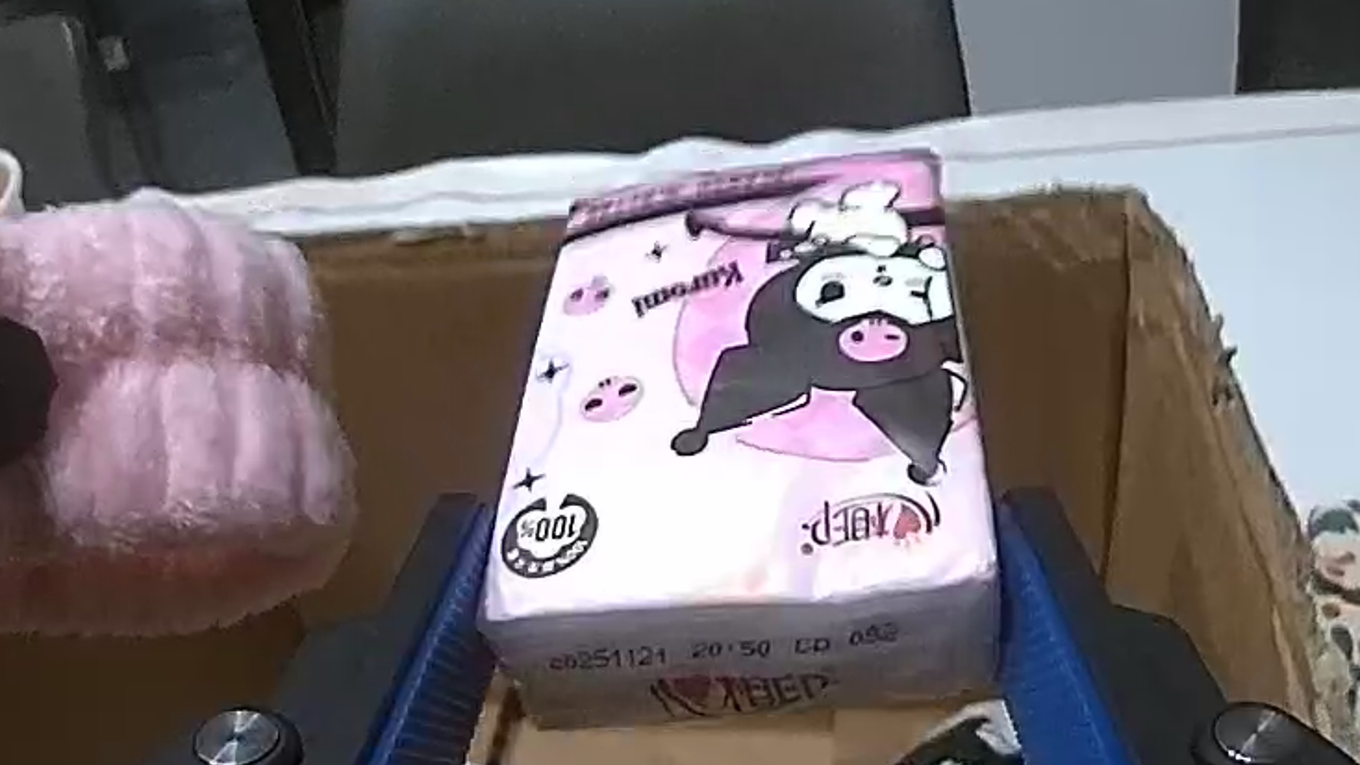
The tissue pack at pixel (747, 489) is approximately 49 mm in width.
The distance from the camera to the towel at pixel (182, 489) is 138 mm.
distance from the towel at pixel (182, 489) to the brown cardboard box at pixel (1108, 397) is roughly 173 mm
